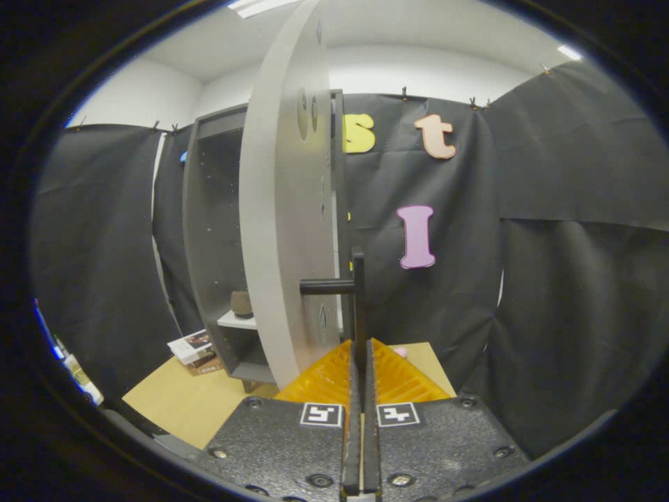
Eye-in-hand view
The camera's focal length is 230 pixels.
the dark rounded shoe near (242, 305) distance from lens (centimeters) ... 56
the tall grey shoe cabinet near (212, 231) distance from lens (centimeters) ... 57
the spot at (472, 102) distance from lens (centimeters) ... 84
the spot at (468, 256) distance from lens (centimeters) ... 96
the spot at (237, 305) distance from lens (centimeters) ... 56
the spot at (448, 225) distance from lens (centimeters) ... 95
